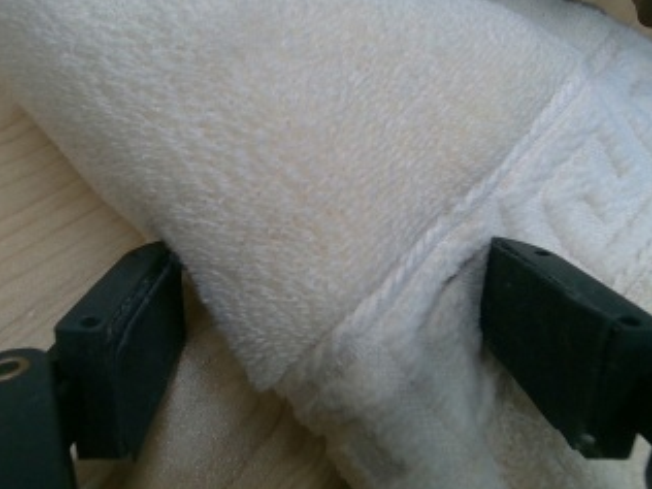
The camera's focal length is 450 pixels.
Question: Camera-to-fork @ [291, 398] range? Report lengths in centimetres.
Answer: no fork in this image

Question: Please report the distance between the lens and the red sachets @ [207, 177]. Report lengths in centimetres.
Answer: not in frame

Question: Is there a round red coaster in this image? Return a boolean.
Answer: false

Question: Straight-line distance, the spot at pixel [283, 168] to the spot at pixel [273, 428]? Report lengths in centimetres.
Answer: approximately 5.6 cm

